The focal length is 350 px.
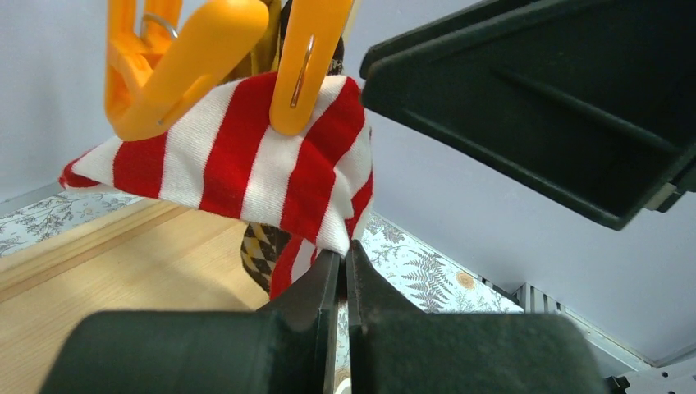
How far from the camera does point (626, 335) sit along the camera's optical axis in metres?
0.695

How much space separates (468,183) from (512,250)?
16.9cm

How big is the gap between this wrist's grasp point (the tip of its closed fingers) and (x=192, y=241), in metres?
0.413

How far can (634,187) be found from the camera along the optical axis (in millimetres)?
91

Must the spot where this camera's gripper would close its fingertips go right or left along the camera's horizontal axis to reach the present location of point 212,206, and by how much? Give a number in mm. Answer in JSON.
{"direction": "left", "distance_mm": 47}

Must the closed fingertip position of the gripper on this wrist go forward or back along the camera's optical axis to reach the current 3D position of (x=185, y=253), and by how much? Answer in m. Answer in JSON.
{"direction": "forward", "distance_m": 0.330}

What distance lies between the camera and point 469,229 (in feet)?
2.377

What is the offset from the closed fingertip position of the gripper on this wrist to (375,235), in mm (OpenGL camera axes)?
(50, -48, -516)

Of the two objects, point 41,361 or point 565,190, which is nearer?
point 565,190

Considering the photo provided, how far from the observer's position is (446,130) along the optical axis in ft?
0.329

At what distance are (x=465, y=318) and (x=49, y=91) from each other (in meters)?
0.574

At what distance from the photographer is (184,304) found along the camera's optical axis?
1.395 feet

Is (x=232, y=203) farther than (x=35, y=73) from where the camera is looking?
No

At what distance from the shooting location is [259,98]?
0.394 feet

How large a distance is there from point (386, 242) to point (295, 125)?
1.825 feet

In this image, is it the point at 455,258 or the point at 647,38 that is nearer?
the point at 647,38

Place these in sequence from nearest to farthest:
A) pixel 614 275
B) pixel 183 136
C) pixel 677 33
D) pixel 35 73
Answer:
pixel 677 33 → pixel 183 136 → pixel 35 73 → pixel 614 275

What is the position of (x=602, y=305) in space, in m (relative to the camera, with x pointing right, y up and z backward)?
(0.499, -0.207, -0.687)

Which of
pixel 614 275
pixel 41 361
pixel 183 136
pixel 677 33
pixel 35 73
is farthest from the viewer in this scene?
pixel 614 275

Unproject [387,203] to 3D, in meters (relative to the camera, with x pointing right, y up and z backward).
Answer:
(0.082, -0.005, -0.764)

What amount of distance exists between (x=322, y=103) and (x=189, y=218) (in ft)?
1.519

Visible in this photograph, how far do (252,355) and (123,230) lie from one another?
0.499 meters

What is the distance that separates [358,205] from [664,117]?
94mm

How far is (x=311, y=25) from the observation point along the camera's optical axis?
10.0 centimetres

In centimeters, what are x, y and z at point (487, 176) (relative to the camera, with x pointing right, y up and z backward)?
(26.1, 4.5, -66.5)

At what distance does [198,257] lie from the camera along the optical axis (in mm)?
481

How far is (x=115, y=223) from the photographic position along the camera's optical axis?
429 millimetres
